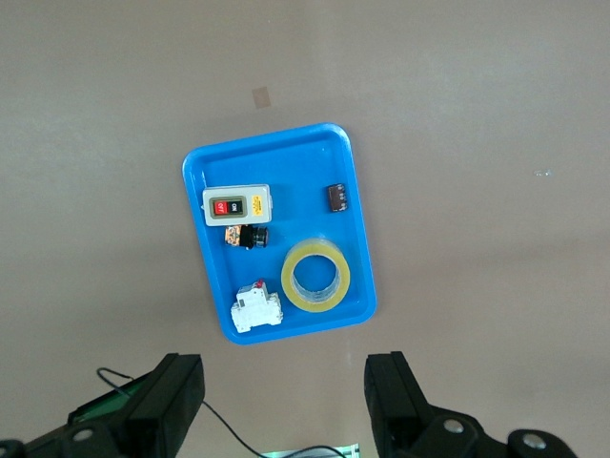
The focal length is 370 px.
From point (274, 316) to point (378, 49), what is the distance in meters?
0.46

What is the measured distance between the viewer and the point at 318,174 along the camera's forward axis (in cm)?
60.5

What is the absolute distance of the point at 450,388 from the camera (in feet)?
2.25

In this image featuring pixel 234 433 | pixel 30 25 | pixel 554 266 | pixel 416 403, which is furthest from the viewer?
pixel 234 433

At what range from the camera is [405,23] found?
565 mm

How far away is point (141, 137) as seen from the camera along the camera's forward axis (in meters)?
0.59

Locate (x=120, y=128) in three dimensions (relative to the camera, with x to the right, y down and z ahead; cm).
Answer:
(-29.9, -16.7, 58.5)

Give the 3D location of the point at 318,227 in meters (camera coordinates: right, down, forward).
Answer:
(0.018, -0.009, 0.623)

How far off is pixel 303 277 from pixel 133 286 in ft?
0.96

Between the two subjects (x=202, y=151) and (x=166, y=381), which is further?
(x=202, y=151)

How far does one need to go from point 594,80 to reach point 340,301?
0.54m

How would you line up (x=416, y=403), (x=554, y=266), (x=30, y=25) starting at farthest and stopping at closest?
(x=554, y=266) → (x=30, y=25) → (x=416, y=403)

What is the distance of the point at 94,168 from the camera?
0.60 metres

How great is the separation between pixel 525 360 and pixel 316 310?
412 mm

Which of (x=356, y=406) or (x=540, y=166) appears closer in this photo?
(x=540, y=166)

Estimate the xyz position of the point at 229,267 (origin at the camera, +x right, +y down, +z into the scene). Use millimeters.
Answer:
(-134, 59, 631)

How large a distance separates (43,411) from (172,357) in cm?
69.1

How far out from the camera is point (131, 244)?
62.2 centimetres

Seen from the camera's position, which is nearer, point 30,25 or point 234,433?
point 30,25

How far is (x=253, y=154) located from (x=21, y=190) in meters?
0.39

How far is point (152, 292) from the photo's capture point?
63.8 cm

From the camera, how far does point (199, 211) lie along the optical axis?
0.58 m

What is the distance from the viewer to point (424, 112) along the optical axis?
0.59m
